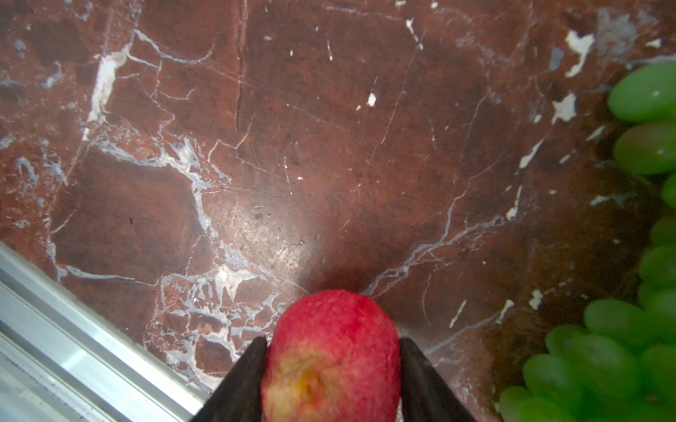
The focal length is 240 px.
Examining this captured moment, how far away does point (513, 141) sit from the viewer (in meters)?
0.107

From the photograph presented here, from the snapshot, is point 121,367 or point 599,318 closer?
point 599,318

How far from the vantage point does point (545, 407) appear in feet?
0.295

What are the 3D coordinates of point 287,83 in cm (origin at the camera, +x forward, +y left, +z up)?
(11.6, 2.0, 5.9)

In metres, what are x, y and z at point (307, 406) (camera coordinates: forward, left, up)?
(0.072, 0.006, -0.055)

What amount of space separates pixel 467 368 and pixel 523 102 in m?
0.121

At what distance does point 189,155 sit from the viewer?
0.412 ft

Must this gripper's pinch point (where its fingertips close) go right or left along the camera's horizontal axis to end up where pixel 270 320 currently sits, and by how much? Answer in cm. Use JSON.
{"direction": "left", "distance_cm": 3.1}

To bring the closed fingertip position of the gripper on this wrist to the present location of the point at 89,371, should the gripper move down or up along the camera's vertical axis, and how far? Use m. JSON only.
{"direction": "down", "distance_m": 0.042}

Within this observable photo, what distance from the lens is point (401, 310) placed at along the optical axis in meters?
0.121

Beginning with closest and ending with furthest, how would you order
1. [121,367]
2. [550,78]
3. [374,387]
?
1. [374,387]
2. [550,78]
3. [121,367]

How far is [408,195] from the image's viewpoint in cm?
11.5

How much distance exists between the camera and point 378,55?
11.0 cm

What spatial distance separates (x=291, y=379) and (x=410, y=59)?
5.11 inches

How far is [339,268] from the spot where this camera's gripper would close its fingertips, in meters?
0.037

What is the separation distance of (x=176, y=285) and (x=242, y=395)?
0.091m

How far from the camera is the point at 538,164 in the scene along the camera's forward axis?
0.107 meters

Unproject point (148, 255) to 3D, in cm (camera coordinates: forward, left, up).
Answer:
(13.4, 10.2, -2.2)

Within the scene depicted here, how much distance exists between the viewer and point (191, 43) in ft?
0.391

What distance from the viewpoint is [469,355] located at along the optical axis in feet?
0.390

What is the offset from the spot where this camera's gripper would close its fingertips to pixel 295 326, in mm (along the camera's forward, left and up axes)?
(-7, 11, 11)

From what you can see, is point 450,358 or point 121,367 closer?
point 450,358

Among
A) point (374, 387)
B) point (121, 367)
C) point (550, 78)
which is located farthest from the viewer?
point (121, 367)

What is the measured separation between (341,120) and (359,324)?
0.084m

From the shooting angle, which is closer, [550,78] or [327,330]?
[327,330]

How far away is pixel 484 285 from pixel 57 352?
25.2 cm

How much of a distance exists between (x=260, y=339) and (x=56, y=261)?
0.148 m
